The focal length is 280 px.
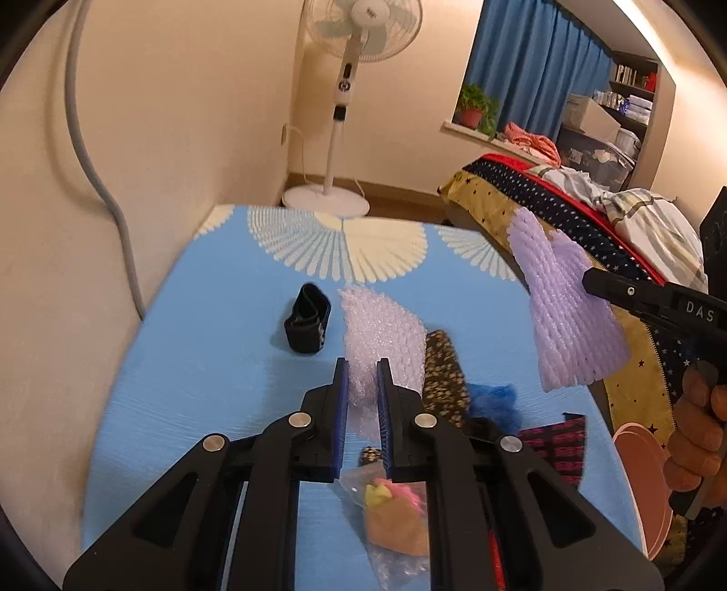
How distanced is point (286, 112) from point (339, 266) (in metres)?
0.926

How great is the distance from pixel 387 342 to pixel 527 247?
125 millimetres

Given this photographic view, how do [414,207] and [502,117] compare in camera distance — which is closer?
[414,207]

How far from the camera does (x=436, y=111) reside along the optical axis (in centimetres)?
115.5

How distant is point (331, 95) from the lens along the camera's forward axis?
106.1 centimetres

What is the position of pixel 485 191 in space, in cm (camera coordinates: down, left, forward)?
(-36.0, -41.1, 84.3)

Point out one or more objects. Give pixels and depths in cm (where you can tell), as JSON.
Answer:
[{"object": "grey cable", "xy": [99, 191]}, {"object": "white foam net", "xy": [380, 336]}, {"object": "blue table", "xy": [217, 344], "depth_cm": 20.8}, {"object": "purple foam net", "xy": [563, 313]}, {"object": "fan", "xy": [345, 85], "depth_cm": 86.7}, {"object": "leopard wrapper", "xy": [443, 364], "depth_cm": 23.6}]

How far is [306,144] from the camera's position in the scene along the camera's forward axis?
1.201m

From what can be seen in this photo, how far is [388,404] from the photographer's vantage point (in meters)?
0.089

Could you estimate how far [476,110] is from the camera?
52.19 inches

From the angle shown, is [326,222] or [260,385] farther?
[326,222]

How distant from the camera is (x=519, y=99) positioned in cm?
154.0

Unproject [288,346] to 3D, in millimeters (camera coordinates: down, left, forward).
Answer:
(41, 64, 228)

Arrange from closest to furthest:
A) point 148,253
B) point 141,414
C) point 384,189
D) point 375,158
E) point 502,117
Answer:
point 141,414, point 148,253, point 375,158, point 384,189, point 502,117

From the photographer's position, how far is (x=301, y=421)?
0.254 ft

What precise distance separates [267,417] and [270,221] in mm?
280

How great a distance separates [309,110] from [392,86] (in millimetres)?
413

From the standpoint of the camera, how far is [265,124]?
0.613 meters
